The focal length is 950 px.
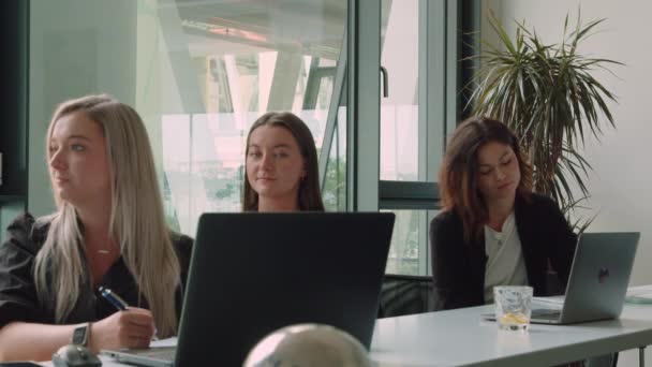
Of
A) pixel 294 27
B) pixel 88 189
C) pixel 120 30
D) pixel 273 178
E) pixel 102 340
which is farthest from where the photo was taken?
pixel 294 27

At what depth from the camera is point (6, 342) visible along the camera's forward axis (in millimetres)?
2061

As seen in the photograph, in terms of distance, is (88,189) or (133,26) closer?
(88,189)

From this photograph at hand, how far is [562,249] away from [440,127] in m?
2.40

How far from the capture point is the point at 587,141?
5.29m

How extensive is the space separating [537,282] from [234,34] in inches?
66.8

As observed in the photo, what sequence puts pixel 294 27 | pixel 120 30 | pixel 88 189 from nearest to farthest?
pixel 88 189, pixel 120 30, pixel 294 27

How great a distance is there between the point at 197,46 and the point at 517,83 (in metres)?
1.87

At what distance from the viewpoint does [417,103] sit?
18.0 feet

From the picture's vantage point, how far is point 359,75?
15.6 ft

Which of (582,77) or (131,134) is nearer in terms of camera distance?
(131,134)

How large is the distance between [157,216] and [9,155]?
1.16 metres

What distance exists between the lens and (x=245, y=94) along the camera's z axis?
4051 millimetres

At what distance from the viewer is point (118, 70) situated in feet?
11.3

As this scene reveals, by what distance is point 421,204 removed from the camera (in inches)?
208

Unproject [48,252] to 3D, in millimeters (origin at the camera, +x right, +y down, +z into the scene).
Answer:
(-652, 163, 2234)

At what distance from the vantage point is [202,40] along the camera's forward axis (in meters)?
3.82

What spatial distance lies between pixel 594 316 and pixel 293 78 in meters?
2.26

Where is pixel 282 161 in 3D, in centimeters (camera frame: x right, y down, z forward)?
(-13, -7, 285)

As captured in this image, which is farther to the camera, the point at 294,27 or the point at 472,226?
the point at 294,27

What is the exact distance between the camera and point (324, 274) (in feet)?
5.17

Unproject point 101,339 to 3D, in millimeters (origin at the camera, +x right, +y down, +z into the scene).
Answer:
(-436, 303, 1843)

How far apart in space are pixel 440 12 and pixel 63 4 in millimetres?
2898
